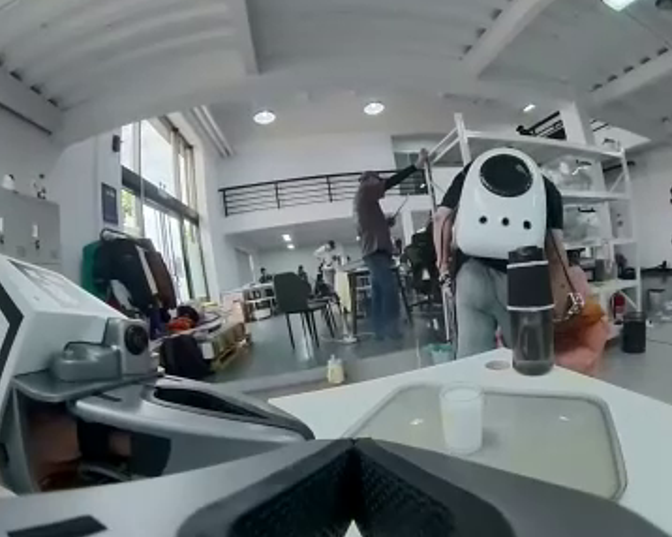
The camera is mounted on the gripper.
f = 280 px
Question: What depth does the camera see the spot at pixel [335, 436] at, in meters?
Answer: 0.40 m

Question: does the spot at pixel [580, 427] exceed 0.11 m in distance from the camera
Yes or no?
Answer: Yes

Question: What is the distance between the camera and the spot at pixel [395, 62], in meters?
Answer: 2.27 m

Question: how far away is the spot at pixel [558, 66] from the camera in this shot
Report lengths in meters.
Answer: 2.20 m

